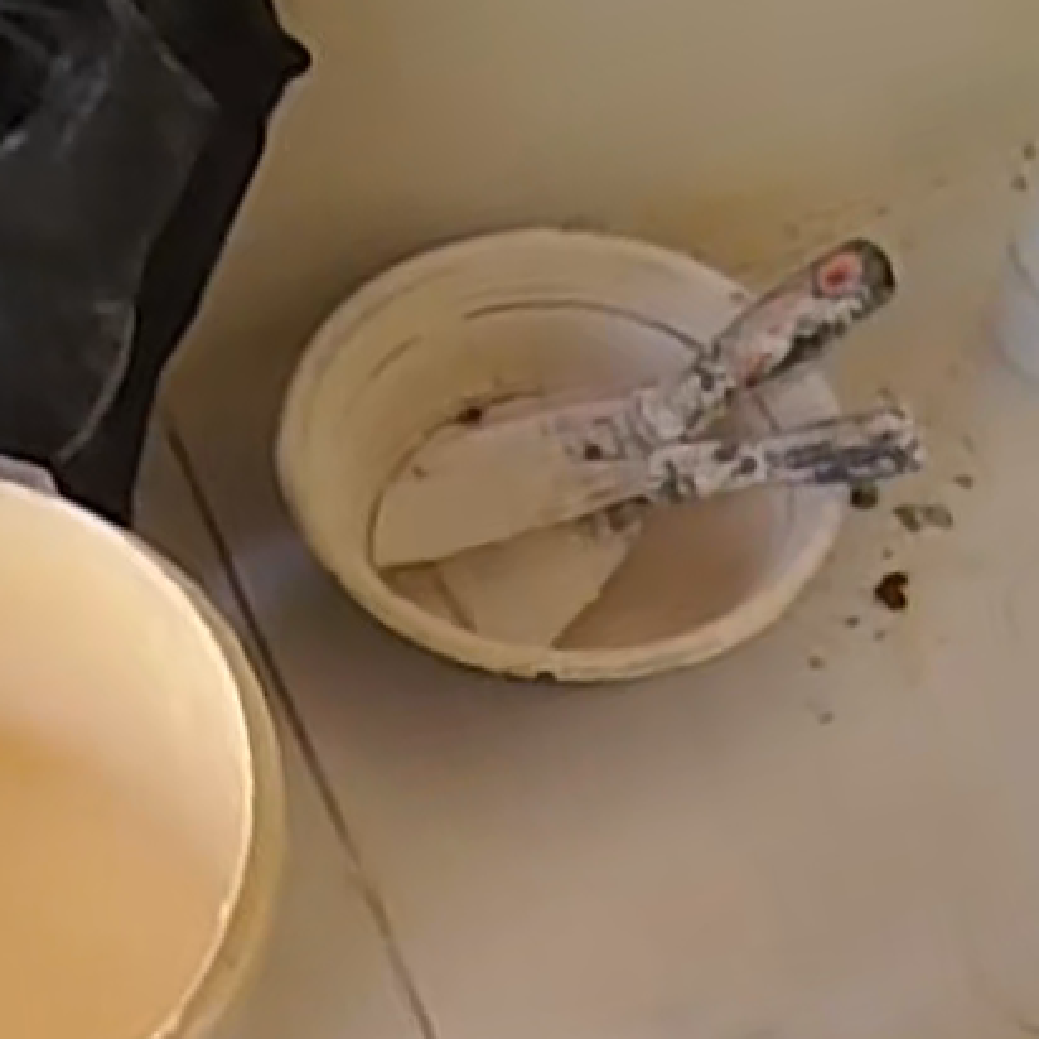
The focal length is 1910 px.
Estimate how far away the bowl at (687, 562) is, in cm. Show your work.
Endpoints: (283, 496), (845, 496)
Physical size ~ 20.9 cm
Apparent size = 845 - 283 = 562 px
Depth = focal length * physical size / apparent size = 1910 * 20.9 / 562 = 71.0 cm
